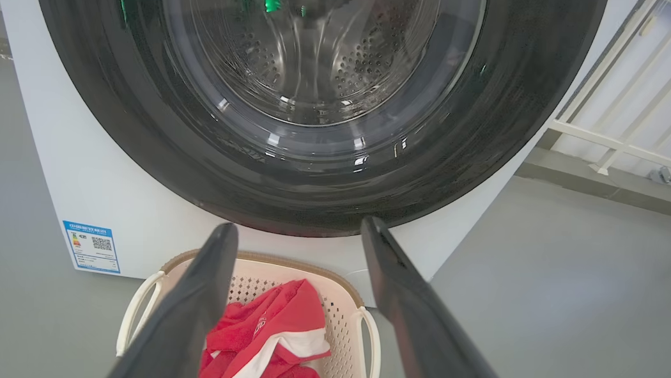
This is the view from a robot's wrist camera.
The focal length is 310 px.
Of the point at (275, 13) and the point at (42, 300), the one in front from the camera's view is the point at (275, 13).
Looking at the point at (300, 189) and the point at (21, 173), what sits nearer the lens is the point at (300, 189).
Looking through the camera, the point at (236, 284) is about 46.0 cm away.
The scene depth at the point at (268, 144) is 34.3 cm.
The point at (227, 371) appears at a camera distance of 35.5 cm.
